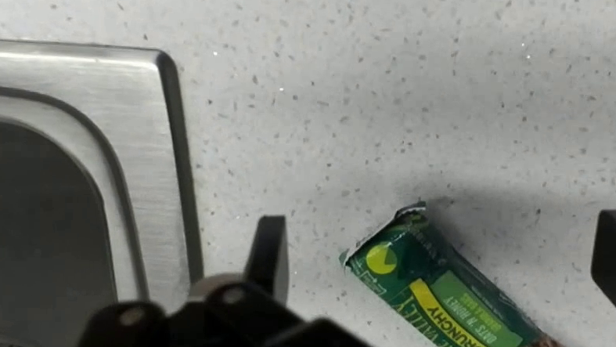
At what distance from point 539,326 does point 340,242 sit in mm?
112

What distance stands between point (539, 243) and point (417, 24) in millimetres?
122

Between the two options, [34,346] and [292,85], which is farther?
[34,346]

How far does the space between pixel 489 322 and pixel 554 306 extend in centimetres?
4.6

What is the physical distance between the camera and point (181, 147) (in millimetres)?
277

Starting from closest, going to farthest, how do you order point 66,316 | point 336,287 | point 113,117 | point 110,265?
1. point 113,117
2. point 336,287
3. point 110,265
4. point 66,316

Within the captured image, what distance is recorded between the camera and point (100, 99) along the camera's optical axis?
0.27 metres

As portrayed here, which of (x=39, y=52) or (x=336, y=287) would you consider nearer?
(x=39, y=52)

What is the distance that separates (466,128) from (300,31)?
0.09m

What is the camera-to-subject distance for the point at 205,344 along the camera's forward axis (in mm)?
110

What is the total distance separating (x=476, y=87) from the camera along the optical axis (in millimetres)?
251

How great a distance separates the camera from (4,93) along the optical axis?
27.8 cm

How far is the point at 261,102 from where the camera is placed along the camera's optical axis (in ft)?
0.87

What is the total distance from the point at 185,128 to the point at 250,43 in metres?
0.05

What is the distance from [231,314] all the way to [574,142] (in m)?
0.20

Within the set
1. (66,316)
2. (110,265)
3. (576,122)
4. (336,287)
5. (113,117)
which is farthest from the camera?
(66,316)

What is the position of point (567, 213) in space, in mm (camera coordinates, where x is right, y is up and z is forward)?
(124, -19, 267)

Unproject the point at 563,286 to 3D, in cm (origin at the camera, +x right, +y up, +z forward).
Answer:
(12.8, -5.6, 28.1)

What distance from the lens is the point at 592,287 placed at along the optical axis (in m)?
0.28

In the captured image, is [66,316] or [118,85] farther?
[66,316]

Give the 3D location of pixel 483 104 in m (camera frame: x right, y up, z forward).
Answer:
(0.079, 0.031, 0.253)

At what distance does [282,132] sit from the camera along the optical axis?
270 mm

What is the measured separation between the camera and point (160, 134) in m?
0.27
